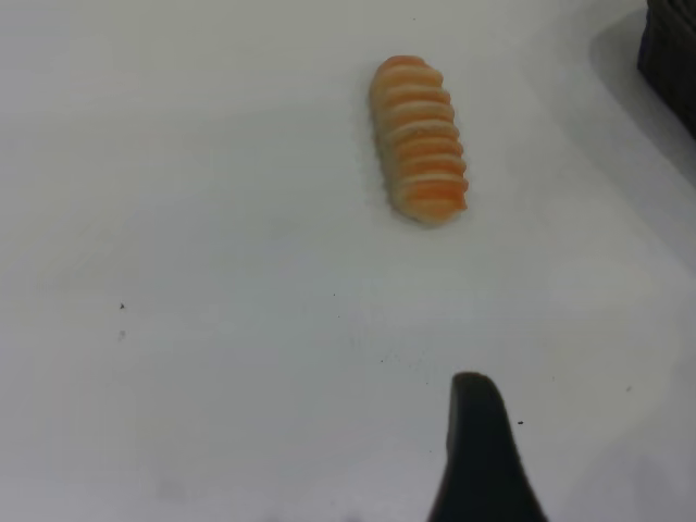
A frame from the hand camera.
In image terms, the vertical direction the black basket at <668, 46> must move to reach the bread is down.
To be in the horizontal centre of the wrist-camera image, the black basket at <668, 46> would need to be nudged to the left.
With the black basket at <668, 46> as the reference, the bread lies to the left in the picture.
